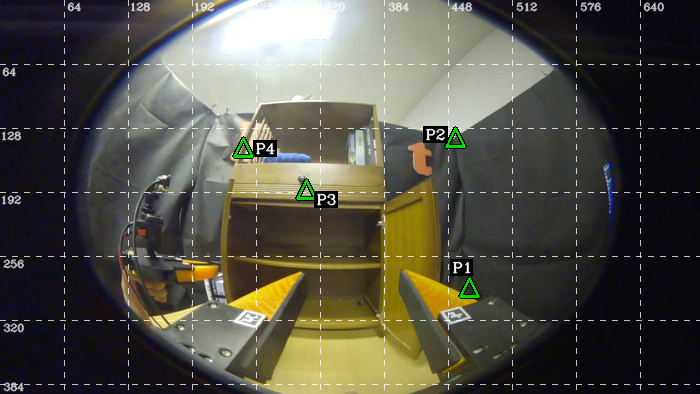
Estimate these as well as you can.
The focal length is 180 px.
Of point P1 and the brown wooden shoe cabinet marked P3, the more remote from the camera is point P1.
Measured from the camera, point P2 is 1226 mm away.
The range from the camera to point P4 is 579 mm.
